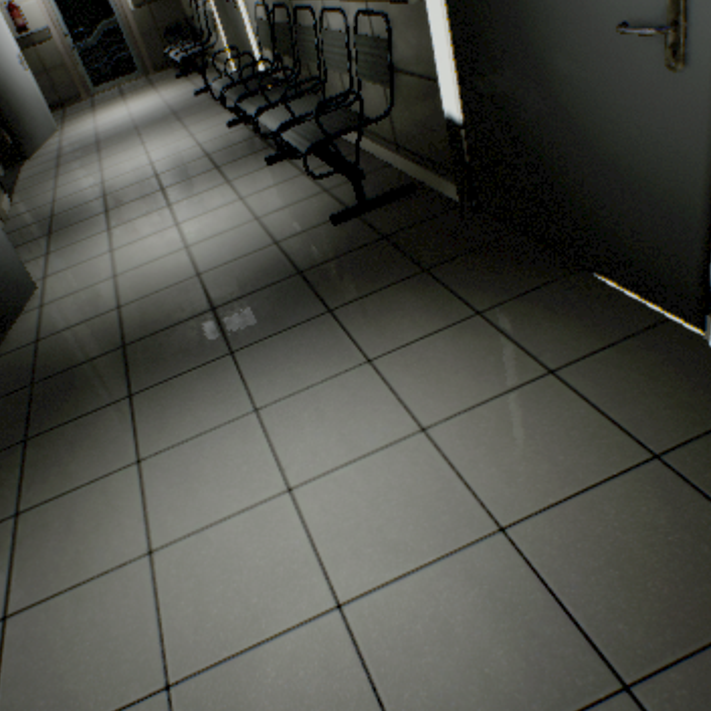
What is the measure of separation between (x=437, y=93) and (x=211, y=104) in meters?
5.12

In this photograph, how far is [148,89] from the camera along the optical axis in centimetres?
996

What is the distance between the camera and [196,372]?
9.51 ft

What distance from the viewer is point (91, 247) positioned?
15.3 feet

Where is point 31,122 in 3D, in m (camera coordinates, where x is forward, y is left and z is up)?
(8.24, 4.27, 3.05)

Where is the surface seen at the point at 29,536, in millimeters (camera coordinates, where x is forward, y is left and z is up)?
(2271, 1201, -664)

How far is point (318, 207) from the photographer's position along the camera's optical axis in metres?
4.15

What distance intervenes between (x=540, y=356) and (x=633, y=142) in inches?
30.1

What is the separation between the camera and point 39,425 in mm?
2867

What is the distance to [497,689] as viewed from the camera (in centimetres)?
148

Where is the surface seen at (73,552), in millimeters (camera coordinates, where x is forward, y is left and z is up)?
(2150, 979, -682)

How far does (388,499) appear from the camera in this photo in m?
2.02

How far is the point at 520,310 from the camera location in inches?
105

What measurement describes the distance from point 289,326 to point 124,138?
564 centimetres

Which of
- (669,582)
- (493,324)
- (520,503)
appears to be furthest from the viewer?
(493,324)

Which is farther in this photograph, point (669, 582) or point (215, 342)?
point (215, 342)

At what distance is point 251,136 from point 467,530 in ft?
16.5

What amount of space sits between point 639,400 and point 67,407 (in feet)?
7.85

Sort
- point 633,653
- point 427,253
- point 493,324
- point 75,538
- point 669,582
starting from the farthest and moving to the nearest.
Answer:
1. point 427,253
2. point 493,324
3. point 75,538
4. point 669,582
5. point 633,653

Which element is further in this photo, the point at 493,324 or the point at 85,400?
the point at 85,400

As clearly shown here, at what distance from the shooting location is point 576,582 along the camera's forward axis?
1.65 metres

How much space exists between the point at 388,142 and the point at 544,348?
2.42 metres
